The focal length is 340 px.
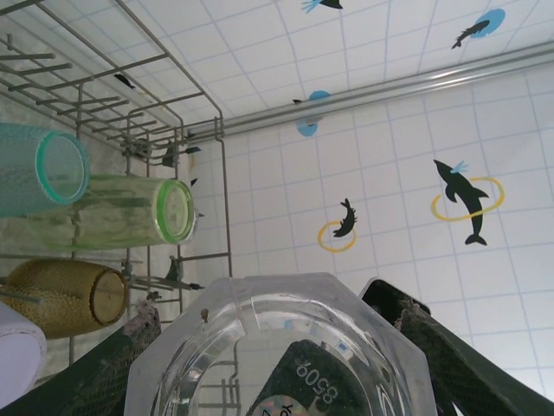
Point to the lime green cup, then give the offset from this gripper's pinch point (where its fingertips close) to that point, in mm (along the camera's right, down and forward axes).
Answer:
(130, 212), offset (-130, -30, 202)

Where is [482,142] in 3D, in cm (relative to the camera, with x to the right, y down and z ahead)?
(41.5, -13.4, 67.5)

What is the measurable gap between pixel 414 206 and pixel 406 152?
0.12 meters

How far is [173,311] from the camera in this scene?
604 mm

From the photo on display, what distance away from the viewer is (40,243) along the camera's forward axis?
36.1cm

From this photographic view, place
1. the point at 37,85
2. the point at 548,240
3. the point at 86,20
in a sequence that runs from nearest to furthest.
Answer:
the point at 37,85, the point at 86,20, the point at 548,240

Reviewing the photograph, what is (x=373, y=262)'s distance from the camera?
0.70 metres

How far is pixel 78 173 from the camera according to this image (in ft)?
0.86

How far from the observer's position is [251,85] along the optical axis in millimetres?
670

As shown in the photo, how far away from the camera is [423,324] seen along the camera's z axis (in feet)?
0.26

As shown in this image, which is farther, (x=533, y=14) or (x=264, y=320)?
(x=533, y=14)

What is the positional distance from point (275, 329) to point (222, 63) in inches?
23.35

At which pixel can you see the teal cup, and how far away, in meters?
[39, 169], 0.225 meters

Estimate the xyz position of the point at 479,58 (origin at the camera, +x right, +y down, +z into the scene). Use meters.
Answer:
(0.406, -0.301, 0.668)

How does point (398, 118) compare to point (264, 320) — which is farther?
point (398, 118)

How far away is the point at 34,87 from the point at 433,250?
0.70 meters

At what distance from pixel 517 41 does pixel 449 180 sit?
0.28m

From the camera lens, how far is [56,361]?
1.215 ft

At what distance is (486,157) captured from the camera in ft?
2.20
